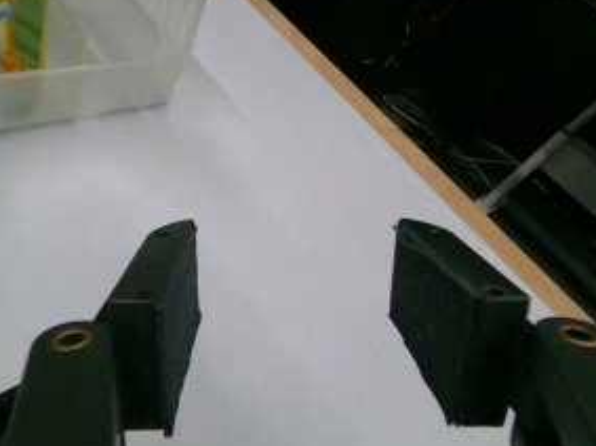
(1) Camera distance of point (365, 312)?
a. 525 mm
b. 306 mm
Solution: b.
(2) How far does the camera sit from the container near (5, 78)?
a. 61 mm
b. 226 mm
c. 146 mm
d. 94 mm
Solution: b.
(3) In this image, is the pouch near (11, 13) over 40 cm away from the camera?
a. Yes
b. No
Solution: b.
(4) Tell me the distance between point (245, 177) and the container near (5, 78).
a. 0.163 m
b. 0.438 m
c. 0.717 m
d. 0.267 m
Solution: a.
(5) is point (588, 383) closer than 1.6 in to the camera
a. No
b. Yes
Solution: a.
